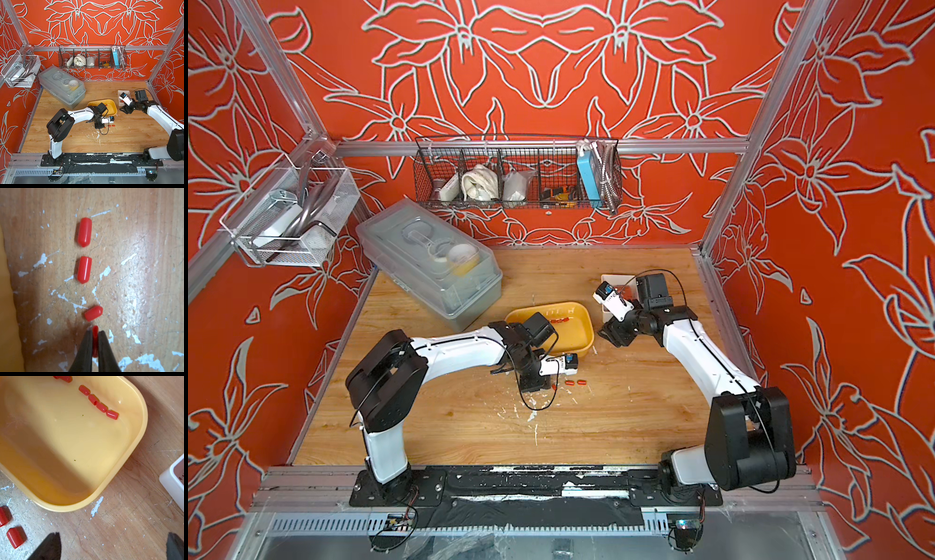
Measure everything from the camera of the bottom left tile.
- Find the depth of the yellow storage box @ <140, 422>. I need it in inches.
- 7.7 inches or so.
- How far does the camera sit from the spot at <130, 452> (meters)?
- Somewhere near 0.179 meters.
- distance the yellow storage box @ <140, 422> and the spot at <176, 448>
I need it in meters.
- They're about 0.082 meters apart.
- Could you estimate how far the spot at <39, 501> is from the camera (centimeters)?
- It's about 17.4 centimeters away.
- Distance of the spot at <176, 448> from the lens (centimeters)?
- Looks like 23.0 centimeters.
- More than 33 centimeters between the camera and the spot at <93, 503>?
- No
